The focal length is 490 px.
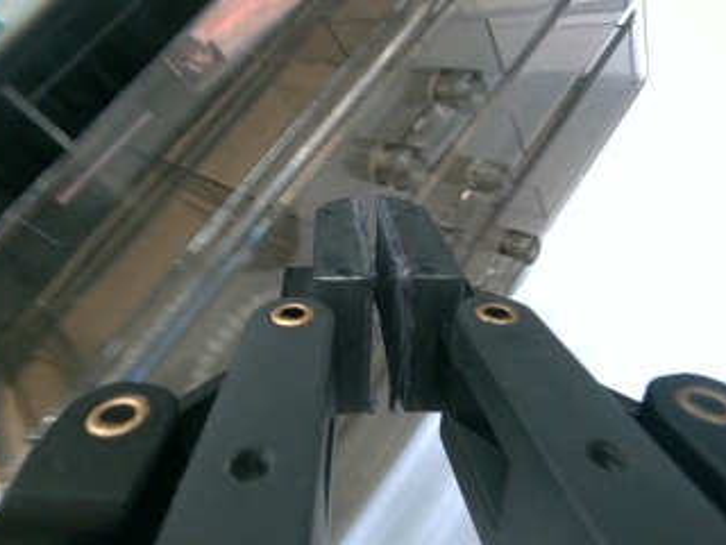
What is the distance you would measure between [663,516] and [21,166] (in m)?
1.602

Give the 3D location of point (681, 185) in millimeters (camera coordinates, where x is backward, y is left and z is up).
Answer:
(-178, -112, 31)

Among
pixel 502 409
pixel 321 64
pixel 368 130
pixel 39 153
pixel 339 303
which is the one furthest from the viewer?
pixel 39 153

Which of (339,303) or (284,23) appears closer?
(339,303)

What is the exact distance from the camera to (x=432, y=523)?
0.152 m

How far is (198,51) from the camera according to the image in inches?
7.98

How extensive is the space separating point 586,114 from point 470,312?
0.459 feet

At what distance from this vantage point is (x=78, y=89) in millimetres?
1324

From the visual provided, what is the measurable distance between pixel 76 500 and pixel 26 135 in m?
1.559

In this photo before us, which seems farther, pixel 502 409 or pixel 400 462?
pixel 400 462

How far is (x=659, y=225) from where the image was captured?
17.3 cm

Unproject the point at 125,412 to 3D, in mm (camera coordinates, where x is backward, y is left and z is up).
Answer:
(-62, 31, -18)

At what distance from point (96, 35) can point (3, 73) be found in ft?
2.021

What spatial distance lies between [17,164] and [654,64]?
4.978 feet

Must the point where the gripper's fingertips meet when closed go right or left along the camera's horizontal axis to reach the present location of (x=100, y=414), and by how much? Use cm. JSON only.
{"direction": "left", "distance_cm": 3.3}

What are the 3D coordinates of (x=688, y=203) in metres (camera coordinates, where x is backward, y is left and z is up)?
(-0.173, -0.111, 0.024)

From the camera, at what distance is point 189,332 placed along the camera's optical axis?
98 millimetres

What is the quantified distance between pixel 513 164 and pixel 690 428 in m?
0.116

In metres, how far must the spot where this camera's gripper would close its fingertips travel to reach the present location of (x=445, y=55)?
0.055

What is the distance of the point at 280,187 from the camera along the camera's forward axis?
0.335ft

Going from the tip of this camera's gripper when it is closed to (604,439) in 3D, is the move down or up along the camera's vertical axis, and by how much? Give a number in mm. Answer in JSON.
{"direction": "down", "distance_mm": 23}

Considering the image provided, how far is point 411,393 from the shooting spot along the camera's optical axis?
0.090m

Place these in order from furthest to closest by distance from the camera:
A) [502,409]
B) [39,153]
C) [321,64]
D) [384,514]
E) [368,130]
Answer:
[39,153], [321,64], [384,514], [368,130], [502,409]

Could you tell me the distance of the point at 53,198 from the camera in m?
0.179

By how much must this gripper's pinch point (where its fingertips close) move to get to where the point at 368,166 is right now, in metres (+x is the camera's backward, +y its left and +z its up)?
(-0.006, -0.001, 0.020)

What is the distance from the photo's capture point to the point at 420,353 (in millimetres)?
87

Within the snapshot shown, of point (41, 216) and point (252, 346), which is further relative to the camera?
point (41, 216)
